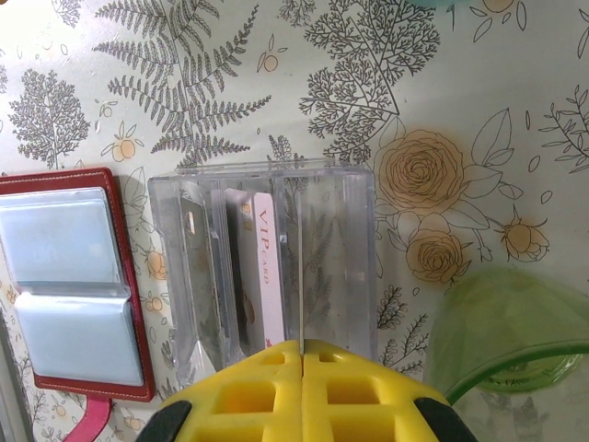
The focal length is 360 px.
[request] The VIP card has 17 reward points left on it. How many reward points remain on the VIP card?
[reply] 17 points
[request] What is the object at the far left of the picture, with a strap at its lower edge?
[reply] It is a card holder with clear plastic sleeves, lying open.
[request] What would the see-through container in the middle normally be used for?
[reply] Storing and organising small items
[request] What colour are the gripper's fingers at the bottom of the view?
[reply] Yellow
[request] The spot at (x=83, y=272) nearer to the lens than the spot at (x=205, y=26)? (Y/N)
[reply] N
[request] Please report the distance between the lens and the spot at (x=398, y=245). (in cm) Number only.
[reply] 17.9
